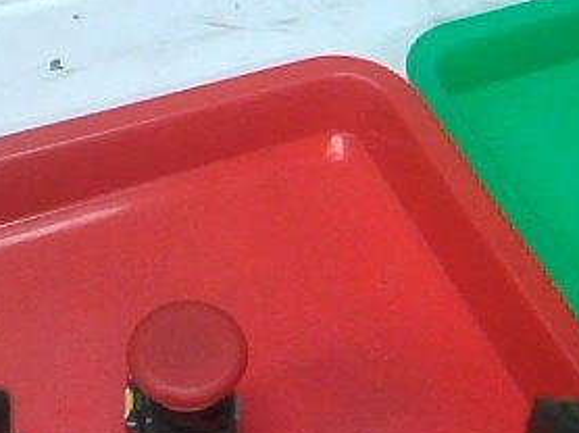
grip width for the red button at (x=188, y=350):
3.6 cm
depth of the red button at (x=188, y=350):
32.2 cm
